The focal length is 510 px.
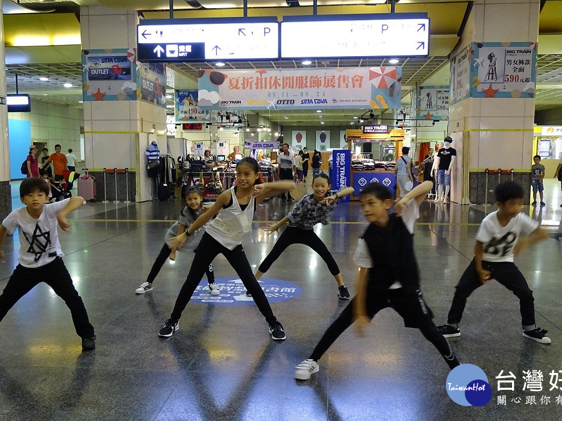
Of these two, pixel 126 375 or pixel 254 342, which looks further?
pixel 254 342

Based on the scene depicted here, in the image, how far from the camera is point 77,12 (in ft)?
51.1

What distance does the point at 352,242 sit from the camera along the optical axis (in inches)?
350

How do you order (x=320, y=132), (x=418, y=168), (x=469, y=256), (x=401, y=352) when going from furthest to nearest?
(x=320, y=132) → (x=418, y=168) → (x=469, y=256) → (x=401, y=352)

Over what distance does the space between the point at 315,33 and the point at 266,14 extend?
543 cm

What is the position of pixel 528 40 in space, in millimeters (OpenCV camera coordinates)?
(6907, -4745, 14591)

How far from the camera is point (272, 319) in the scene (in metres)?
4.25

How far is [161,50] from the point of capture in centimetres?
997

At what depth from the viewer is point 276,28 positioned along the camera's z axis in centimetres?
977

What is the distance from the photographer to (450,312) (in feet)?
14.5

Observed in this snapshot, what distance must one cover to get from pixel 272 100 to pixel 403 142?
24.4m

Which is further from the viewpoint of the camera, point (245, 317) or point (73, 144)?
point (73, 144)

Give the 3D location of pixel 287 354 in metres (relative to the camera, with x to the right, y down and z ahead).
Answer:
(0.05, 1.10, 3.92)

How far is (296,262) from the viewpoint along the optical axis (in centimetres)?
734

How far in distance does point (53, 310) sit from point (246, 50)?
6.56 m

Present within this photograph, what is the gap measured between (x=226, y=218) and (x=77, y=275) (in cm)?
316

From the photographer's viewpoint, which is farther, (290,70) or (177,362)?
(290,70)

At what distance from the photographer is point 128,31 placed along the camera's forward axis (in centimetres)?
1531

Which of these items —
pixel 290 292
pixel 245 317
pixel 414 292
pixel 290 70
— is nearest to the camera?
pixel 414 292

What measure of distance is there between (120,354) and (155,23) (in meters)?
7.80

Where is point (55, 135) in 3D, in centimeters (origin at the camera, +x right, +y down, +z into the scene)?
(-1512, -503, 3374)

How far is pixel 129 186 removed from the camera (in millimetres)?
16171

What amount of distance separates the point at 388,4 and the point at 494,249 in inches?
433
